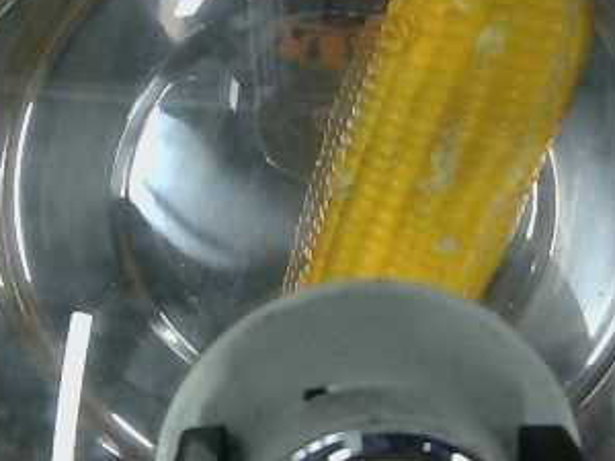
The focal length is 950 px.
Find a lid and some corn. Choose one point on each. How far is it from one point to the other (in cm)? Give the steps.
Lid: at (42, 146), depth: about 24.7 cm
Corn: at (443, 126), depth: about 22.3 cm
Difference across the image: about 10.1 cm
Depth difference = 24.7 - 22.3 = 2.4 cm
Distance = sqrt(difference across the image^2 + depth difference^2) = sqrt(10.1^2 + 2.4^2) = 10.4 cm
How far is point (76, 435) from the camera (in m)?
0.258
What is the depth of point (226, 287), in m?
0.279
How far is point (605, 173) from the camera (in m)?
0.263
